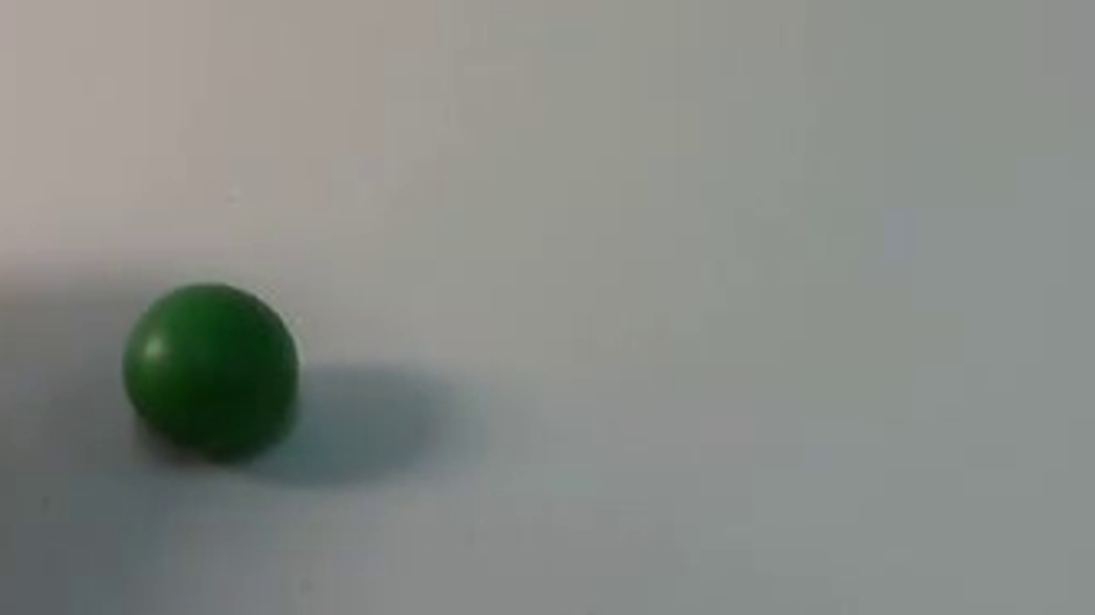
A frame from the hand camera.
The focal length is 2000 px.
the ball at (208, 369) width (real): 1.7 inches
the ball at (208, 369) z-depth: 19.8 inches
